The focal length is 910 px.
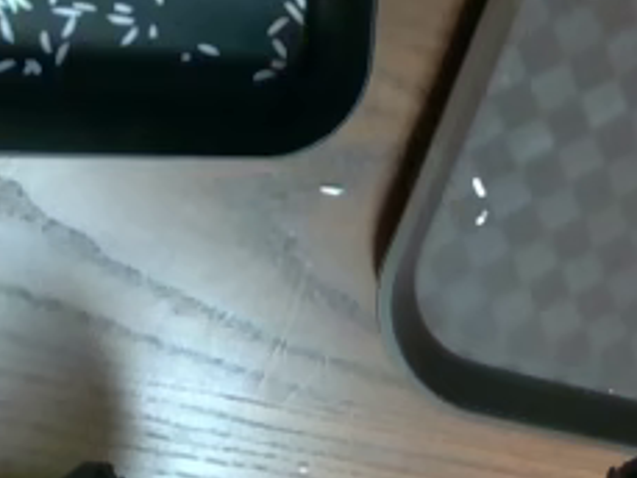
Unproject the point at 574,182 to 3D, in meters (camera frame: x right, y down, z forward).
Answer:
(0.079, -0.018, 0.274)

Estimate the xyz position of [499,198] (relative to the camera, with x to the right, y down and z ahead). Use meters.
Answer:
(0.055, -0.012, 0.272)

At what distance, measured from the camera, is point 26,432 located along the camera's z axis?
28.1 cm

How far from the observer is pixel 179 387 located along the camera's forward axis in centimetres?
28.3

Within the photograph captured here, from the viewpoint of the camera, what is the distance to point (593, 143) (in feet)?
0.89

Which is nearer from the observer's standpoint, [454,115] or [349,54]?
[349,54]

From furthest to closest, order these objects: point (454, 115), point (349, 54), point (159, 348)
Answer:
point (159, 348) > point (454, 115) > point (349, 54)

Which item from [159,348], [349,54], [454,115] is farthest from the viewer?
[159,348]

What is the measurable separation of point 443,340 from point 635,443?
79 mm

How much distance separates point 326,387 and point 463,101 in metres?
0.10

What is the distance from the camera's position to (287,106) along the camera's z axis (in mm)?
240

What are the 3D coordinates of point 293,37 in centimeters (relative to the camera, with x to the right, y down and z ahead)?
(-0.7, -5.5, 24.3)

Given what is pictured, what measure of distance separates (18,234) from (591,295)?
6.95 inches

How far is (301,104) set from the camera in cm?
23.8

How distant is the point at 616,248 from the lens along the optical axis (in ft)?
0.94

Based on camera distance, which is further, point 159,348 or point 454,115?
point 159,348

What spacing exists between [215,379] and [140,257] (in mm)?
47

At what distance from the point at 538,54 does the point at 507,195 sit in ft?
0.14

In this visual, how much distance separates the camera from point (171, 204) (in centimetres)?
26.0

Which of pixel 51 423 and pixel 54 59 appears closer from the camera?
pixel 54 59

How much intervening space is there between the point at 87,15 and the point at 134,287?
8.0cm

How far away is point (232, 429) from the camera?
0.29 m

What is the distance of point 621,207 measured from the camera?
0.918 feet
